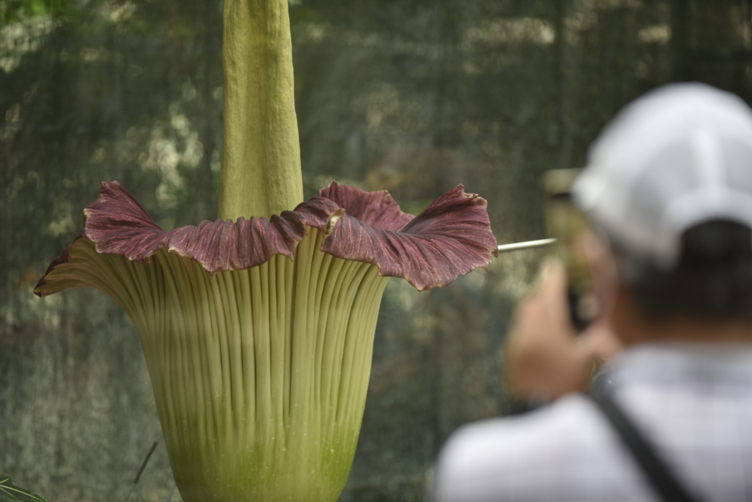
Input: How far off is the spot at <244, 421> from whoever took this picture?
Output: 1.48 m
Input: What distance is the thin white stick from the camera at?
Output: 1.78 m
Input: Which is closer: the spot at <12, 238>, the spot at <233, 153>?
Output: The spot at <233, 153>
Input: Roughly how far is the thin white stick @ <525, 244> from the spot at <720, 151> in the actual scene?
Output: 0.91 m
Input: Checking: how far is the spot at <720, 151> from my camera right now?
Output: 0.87 m
